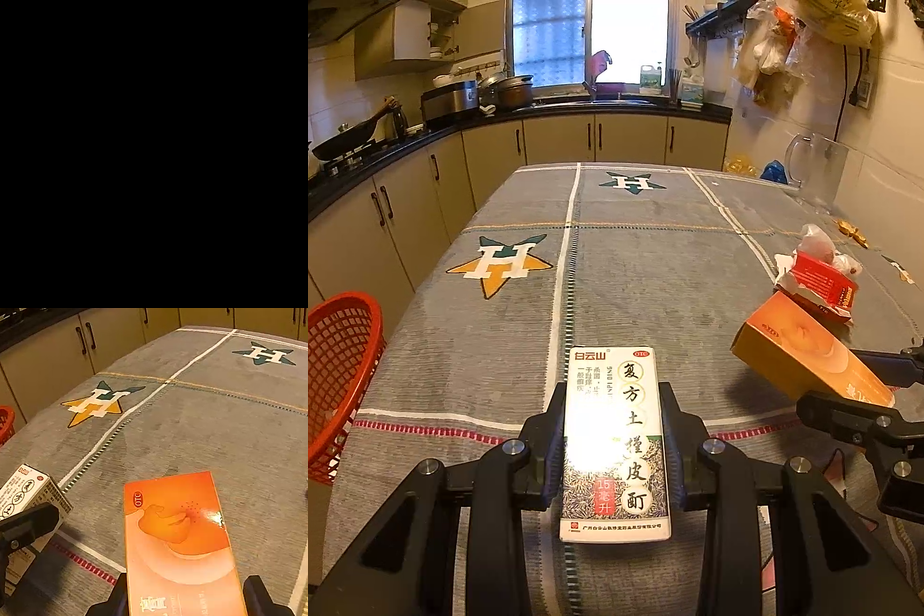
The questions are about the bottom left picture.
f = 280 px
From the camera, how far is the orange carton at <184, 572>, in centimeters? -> Looks like 10.3 centimeters.
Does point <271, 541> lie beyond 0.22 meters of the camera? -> nope
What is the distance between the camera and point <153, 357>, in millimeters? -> The depth is 427 millimeters.
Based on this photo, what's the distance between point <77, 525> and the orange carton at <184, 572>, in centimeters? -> Straight line: 11.9 centimeters.
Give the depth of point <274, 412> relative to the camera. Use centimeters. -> About 27.0 centimeters.
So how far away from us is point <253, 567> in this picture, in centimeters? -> Roughly 15.1 centimeters.
